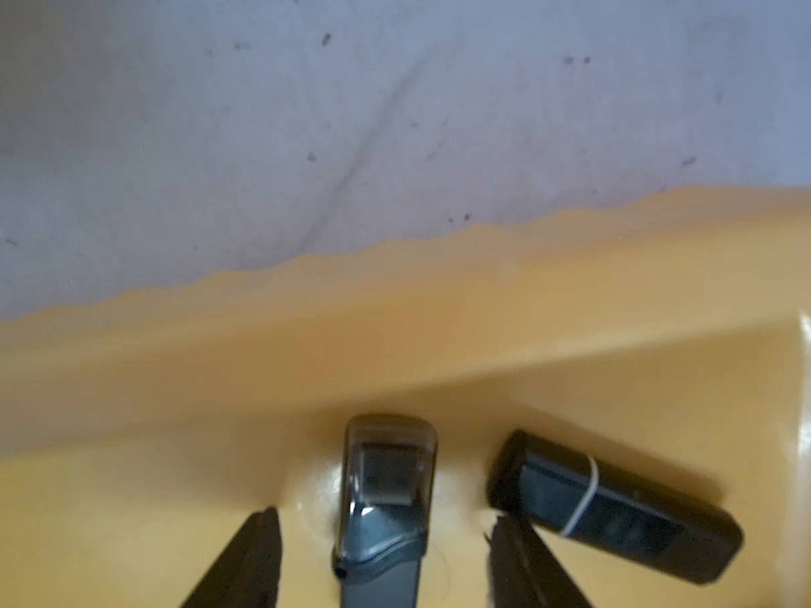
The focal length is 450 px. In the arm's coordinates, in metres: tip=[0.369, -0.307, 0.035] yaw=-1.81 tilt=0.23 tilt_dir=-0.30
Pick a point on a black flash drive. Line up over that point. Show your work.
Black flash drive: pixel (616, 514)
Where the gripper would land: (392, 535)
Error right in the picture ≈ 0.047 m
Error up in the picture ≈ 0.005 m
Picture right, in the arm's axes = (cos(yaw), sin(yaw)) = (cos(-1.81), sin(-1.81)) = (-0.237, -0.972)
Picture up, in the arm's axes = (-sin(yaw), cos(yaw)) = (0.972, -0.237)
Move = error right · picture right + error up · picture up = 0.047 · (-0.237, -0.972) + 0.005 · (0.972, -0.237) = (-0.006, -0.047) m
New position = tip + move = (0.369, -0.307) + (-0.006, -0.047) = (0.363, -0.354) m
Distance to move = √((-0.006)² + (-0.047)²) = 0.047 m
Lined up already (within 0.02 m)? 0.047 ≥ 0.02, so no
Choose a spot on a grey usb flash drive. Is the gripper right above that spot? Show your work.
Grey usb flash drive: pixel (378, 555)
Where the gripper would land: (392, 535)
Error right in the picture ≈ -0.003 m
Error up in the picture ≈ -0.005 m
Picture right, in the arm's axes = (cos(yaw), sin(yaw)) = (cos(-1.81), sin(-1.81)) = (-0.237, -0.972)
Picture up, in the arm's axes = (-sin(yaw), cos(yaw)) = (0.972, -0.237)
Move = error right · picture right + error up · picture up = -0.003 · (-0.237, -0.972) + (-0.005) · (0.972, -0.237) = (-0.004, 0.004) m
New position = tip + move = (0.369, -0.307) + (-0.004, 0.004) = (0.365, -0.303) m
Distance to move = √((-0.004)² + 0.004²) = 0.006 m
Lined up (within 0.02 m)? 0.006 < 0.02, so yes
